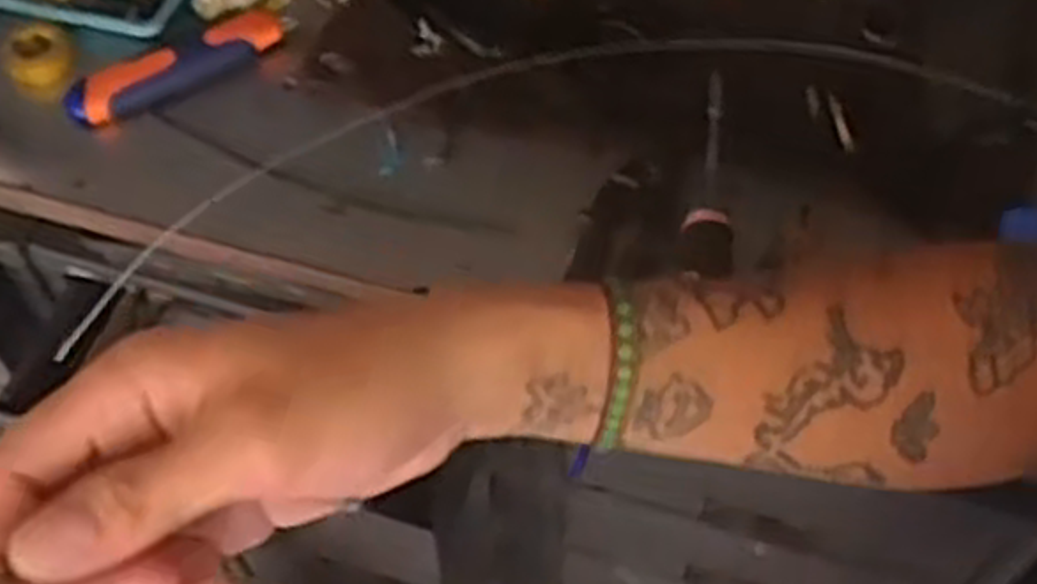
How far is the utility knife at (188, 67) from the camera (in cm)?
82.7
